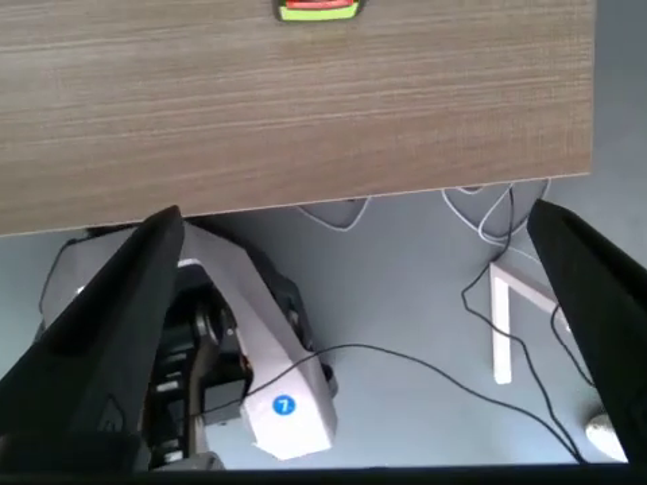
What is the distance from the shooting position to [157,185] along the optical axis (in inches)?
12.76

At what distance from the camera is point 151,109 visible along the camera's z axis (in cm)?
31.4

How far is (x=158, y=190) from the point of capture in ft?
1.066

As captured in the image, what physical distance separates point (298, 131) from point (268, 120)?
0.023 metres

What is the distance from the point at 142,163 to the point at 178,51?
3.30 inches

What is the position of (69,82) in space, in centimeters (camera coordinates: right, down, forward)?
(-18.0, -11.3, 30.8)

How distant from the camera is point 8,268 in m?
1.000

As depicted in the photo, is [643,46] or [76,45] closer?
[76,45]

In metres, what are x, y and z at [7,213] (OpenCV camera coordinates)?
(-0.233, -0.021, 0.320)

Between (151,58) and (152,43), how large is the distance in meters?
0.010

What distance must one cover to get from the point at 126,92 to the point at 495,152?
0.901 ft

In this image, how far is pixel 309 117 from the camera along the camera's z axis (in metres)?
0.322

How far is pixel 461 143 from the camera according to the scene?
0.332 metres

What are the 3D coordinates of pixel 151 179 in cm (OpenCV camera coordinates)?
(-12.6, -4.6, 32.3)

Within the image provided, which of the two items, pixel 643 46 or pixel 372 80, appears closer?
pixel 372 80

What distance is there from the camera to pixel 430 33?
1.039ft

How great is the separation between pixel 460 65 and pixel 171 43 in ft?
0.682

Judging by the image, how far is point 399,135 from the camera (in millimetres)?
329

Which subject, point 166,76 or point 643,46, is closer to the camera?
point 166,76

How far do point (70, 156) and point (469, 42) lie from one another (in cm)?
30.2

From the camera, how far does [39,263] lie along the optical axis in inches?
39.34
